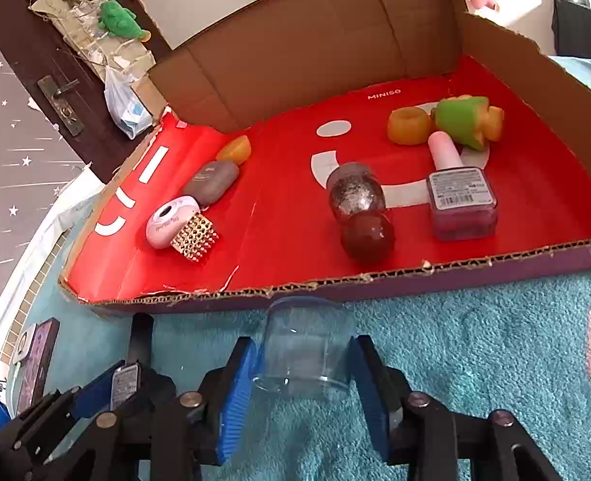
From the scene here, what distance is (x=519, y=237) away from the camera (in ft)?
0.385

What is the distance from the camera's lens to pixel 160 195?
280 millimetres

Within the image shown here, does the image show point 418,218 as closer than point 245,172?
Yes

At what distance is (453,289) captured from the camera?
116 mm

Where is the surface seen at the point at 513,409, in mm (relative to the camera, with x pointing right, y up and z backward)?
(85, -63, -77)

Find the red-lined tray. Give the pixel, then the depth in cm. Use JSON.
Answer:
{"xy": [446, 267], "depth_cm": 8.6}

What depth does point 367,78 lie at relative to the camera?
0.280 meters

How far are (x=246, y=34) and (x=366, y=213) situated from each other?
10.03 inches

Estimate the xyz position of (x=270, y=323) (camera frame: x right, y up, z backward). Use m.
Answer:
(-0.010, -0.034, -0.116)

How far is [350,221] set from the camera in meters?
0.144

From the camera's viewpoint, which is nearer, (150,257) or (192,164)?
(150,257)

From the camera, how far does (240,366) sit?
0.093 m

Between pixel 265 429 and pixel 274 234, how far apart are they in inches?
4.66

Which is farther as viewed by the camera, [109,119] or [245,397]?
[109,119]

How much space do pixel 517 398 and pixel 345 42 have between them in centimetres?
32.1

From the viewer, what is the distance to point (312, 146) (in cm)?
24.8

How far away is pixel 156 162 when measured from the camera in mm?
305

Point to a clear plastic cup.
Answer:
(305, 352)

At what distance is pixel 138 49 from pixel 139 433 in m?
1.379
